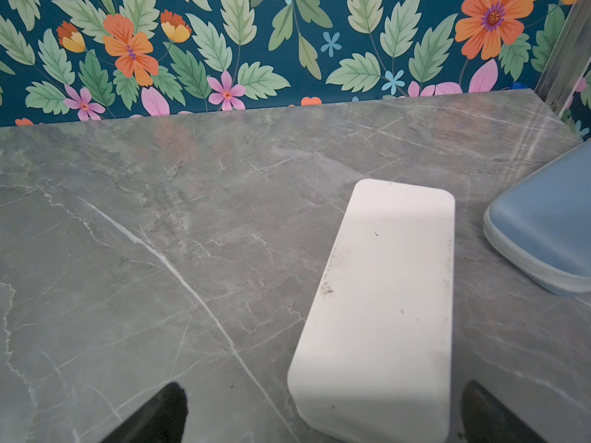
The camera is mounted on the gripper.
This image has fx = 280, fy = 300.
- jaw tip to the pale blue case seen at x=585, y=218 distance (inches): 8.4
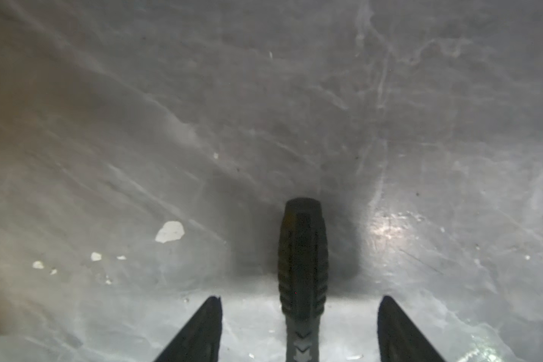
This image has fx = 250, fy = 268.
- jaw tip to the black ribbed handle seen at x=304, y=245 distance (inches): 1.0
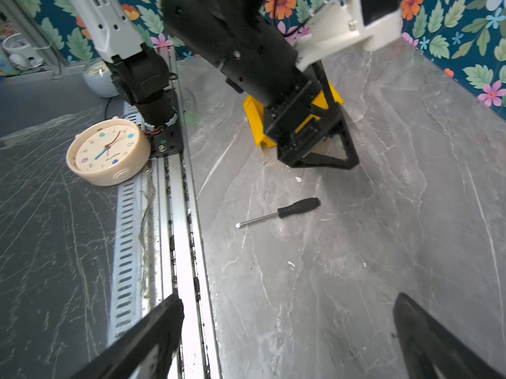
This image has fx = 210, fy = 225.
- jaw tip to the thin silver shaft distance (inches): 10.9
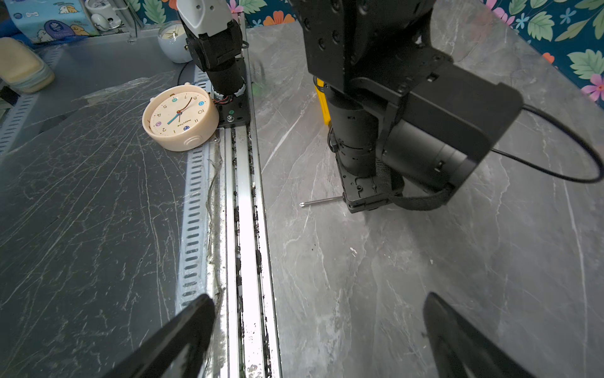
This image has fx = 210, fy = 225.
- jaw tip to the thin silver shaft distance (inches): 10.4
